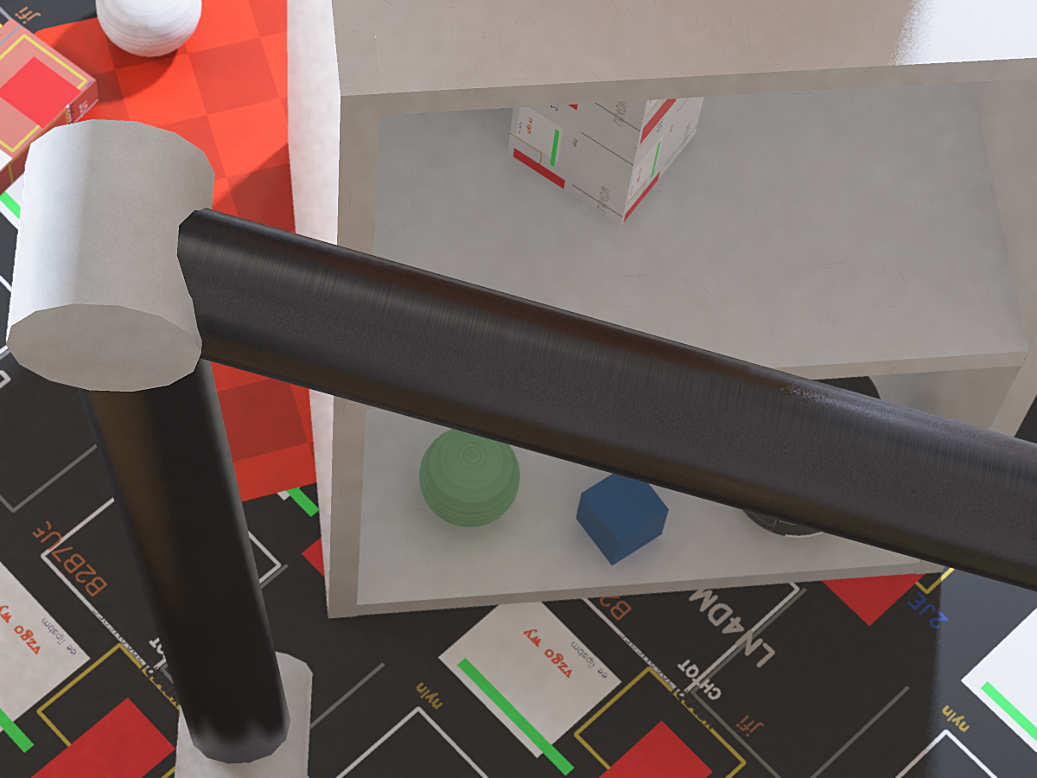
Question: What depth would a depth sensor at the camera report for the ball near (468, 478) (feet)? Round it.
Answer: 5

Question: Would you say the surface at (117, 167) is behind the cube near (621, 515), depth-wise, from the camera's view?
Answer: Nope.

Question: What's the distance to the surface at (79, 91) from the camera position (feet)? Round it.
Answer: 6

Question: From this vantage point, how far off is the surface at (580, 545) (feet)? Round it.
Answer: 5

